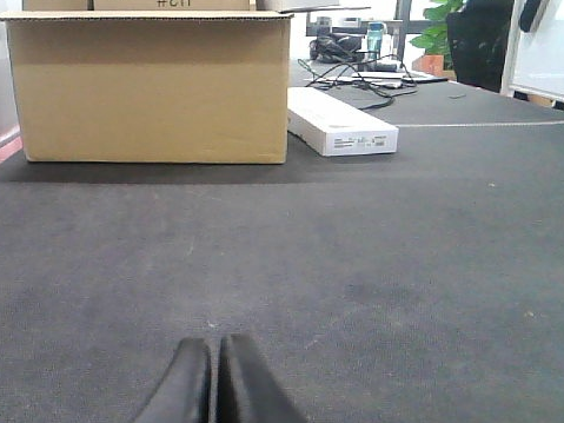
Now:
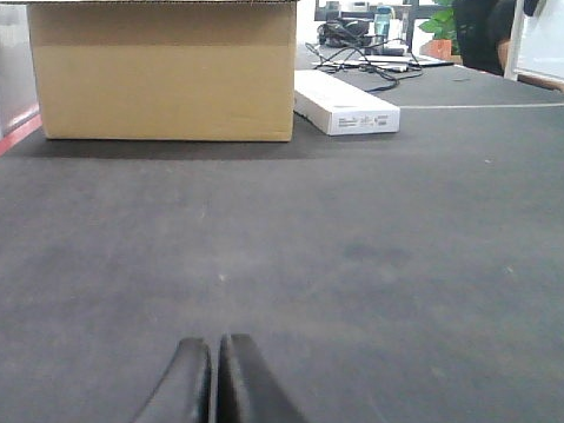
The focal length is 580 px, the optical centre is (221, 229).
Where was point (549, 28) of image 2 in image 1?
[545, 44]
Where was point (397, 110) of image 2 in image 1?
[394, 129]
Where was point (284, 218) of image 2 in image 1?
[279, 252]
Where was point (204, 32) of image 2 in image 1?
[193, 50]
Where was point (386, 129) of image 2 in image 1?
[384, 149]
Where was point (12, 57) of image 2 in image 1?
out of view
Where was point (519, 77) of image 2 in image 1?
[516, 93]
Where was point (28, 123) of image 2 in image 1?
[9, 144]
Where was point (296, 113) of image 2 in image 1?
[289, 133]
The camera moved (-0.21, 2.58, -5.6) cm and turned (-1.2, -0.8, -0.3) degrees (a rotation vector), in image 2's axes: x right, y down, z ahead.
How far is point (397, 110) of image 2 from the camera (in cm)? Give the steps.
Same point in image 1: (394, 129)
Lens distortion: small
With the camera's turn undone = (394, 129) rotated by (1.2, 0.8, 0.3) degrees = (404, 117)
Parallax in x = 404 - 397 = 7 px, too small to triangulate
Estimated depth ≈ 109.9 cm
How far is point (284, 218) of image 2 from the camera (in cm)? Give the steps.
Same point in image 1: (279, 252)
Lens distortion: small
With the camera's turn undone = (279, 252) rotated by (1.2, 0.8, 0.3) degrees = (287, 240)
Parallax in y = 240 - 218 = 22 px
Pixels from centre = 240 - 229 = 11 px
Depth = (focal length · move down - pixels from centre · move ahead) / parallax = (580 · 2.58 - 11 · (-5.6)) / 22 = (1496.4 - (-61.6)) / 22 = 1558 / 22 = 70.8 cm
